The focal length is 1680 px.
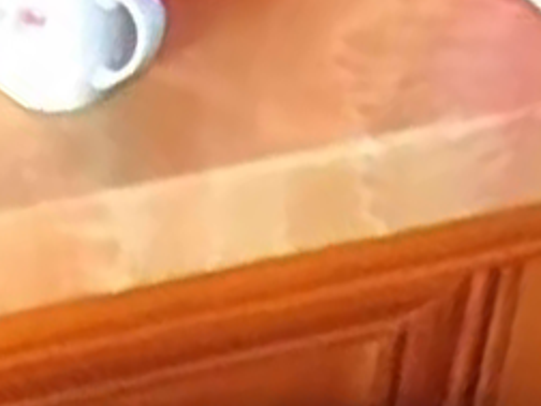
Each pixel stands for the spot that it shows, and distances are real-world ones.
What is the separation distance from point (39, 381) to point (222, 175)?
6.62 inches

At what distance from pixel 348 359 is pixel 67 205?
0.244 m

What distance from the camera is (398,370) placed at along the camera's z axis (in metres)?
0.870

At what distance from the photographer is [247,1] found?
0.786 m

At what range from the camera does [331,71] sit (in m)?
0.749

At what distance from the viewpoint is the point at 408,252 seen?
776 millimetres

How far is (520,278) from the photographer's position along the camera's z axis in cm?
82.3

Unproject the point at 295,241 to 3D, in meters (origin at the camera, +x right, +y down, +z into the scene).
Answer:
(0.010, 0.016, 0.714)

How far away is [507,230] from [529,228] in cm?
1.0

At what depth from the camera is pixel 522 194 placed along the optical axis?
0.741 m

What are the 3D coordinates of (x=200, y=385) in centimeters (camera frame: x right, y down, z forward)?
(-3.5, 9.2, 84.7)

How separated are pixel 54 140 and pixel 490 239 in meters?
0.214

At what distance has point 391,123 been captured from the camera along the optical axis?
2.315 ft

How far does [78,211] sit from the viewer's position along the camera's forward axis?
66.2 cm

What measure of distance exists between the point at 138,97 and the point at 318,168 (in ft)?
0.283

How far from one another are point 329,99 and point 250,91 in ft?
0.113

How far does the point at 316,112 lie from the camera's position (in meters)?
0.717

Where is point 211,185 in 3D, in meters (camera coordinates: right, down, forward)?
(-0.024, -0.007, 0.680)
